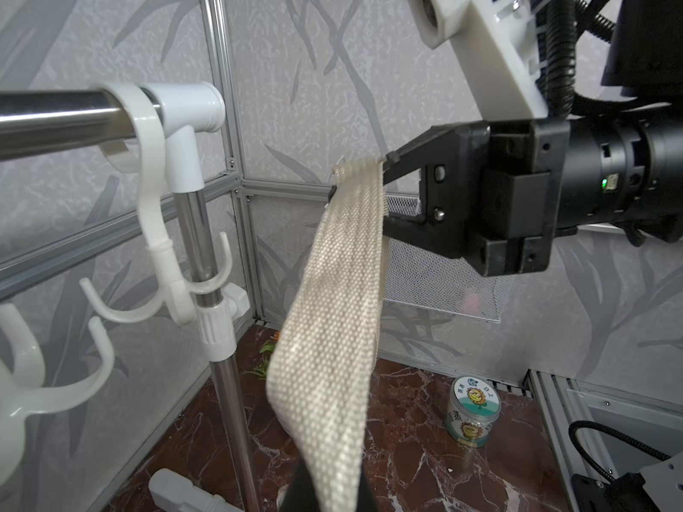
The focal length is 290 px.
| the point at (512, 152) observed depth | 14 cm |
| the point at (364, 137) depth from viewpoint | 59 cm |
| shallower of the point at (487, 464) and the point at (248, 450) | the point at (248, 450) |
| camera range gap the point at (423, 204) over the point at (559, 158) | 6 cm |
| range to the point at (454, 149) | 15 cm |
